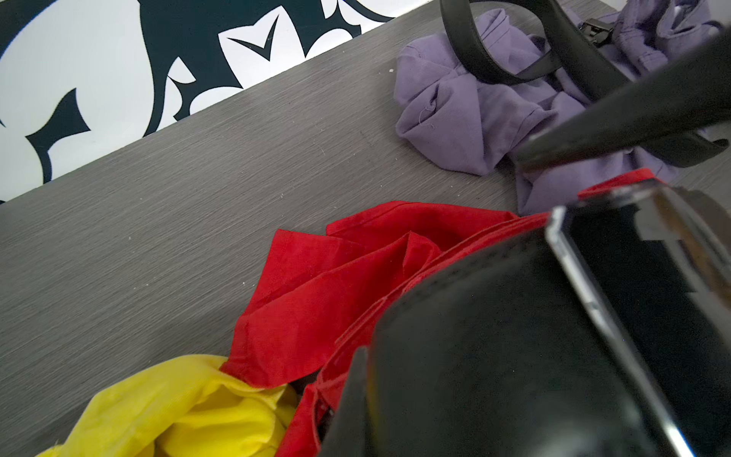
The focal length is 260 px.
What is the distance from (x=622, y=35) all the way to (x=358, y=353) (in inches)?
19.66

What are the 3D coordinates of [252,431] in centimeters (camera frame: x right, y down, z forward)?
(-9.0, 14.9, 19.3)

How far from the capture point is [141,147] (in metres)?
0.40

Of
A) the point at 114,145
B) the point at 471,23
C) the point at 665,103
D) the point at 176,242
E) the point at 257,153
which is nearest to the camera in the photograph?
the point at 665,103

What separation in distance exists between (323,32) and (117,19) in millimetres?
282

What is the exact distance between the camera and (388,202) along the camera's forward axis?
1.018 feet

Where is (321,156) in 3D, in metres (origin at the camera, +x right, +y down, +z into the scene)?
(-0.071, -0.085, 0.363)

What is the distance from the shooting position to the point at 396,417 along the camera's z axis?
54 millimetres

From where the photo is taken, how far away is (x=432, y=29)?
0.46m

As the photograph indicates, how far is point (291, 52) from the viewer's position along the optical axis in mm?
451

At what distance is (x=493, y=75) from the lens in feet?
1.02

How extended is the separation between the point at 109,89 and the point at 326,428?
49.5 centimetres

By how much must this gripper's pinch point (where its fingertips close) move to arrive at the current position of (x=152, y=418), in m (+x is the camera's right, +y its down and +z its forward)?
(-0.150, 0.076, 0.079)

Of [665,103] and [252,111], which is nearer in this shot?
[665,103]

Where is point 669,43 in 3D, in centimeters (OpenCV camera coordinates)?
(36.5, -20.3, 31.2)

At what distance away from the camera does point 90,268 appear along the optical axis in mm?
319

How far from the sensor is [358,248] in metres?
0.29

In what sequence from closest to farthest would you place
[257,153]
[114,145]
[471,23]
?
[471,23] → [257,153] → [114,145]

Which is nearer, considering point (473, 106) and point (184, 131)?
point (473, 106)

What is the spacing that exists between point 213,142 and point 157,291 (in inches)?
8.30

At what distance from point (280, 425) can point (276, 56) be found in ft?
1.61

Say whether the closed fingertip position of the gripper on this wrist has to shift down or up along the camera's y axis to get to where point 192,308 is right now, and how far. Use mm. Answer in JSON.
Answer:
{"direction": "down", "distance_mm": 43}

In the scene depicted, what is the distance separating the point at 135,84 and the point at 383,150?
373 millimetres

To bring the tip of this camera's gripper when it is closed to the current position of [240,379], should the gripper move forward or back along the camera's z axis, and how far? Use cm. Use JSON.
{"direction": "forward", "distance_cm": 12.0}

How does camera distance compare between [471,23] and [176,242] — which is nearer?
[471,23]

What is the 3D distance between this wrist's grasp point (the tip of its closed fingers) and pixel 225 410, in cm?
17.4

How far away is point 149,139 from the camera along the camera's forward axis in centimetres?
40.2
